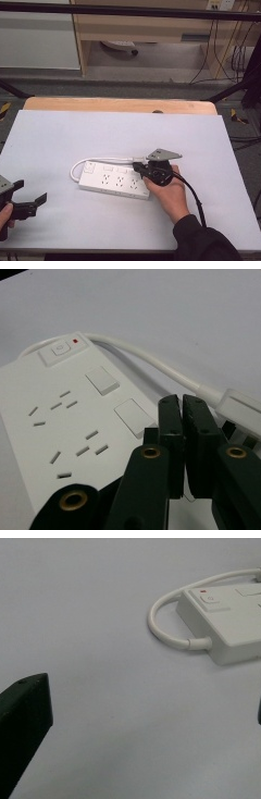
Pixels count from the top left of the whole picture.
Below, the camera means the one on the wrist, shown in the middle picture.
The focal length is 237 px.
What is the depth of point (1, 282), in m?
0.39
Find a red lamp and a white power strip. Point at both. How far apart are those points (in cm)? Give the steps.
Red lamp: pixel (75, 341), depth ≈ 20.0 cm
White power strip: pixel (64, 427), depth ≈ 14.3 cm
Gap in the image plane ≈ 6.8 cm
Depth gap = 20.0 − 14.3 = 5.7 cm
Distance = √(gap in the image plane² + depth gap²) = √(6.8² + 5.7²) = 8.9 cm
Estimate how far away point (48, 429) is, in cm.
14.4
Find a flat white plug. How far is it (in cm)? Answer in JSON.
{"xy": [252, 416], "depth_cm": 12.4}
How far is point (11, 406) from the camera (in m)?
0.16
